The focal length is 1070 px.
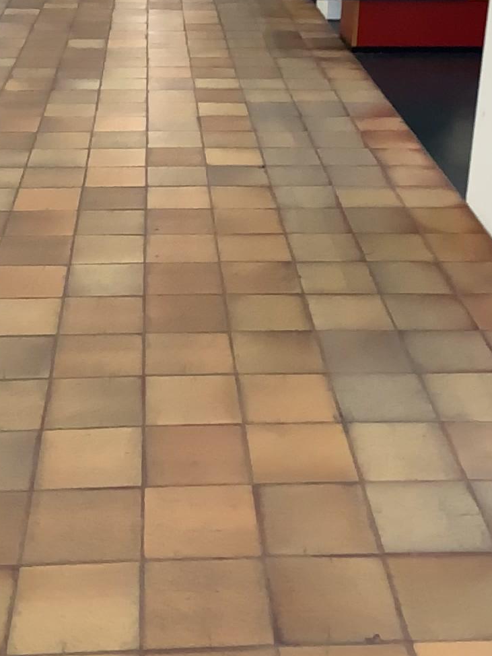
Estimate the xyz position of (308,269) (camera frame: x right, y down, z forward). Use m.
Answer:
(0.21, -0.20, 3.57)

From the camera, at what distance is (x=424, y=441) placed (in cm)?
270

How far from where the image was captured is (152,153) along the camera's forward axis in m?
4.49

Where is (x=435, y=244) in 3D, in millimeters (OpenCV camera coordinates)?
(672, -298, 3806)

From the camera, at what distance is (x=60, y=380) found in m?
2.91

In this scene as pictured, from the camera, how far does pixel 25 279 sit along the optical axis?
11.3ft

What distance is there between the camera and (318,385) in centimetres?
292

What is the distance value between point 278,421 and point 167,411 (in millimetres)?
288

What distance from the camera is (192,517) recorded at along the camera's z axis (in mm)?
2412

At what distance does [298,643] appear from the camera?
82.0 inches

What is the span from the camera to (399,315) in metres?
3.31

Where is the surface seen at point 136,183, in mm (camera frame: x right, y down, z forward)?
(-432, -570, 4198)

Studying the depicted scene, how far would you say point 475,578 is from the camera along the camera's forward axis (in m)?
2.26
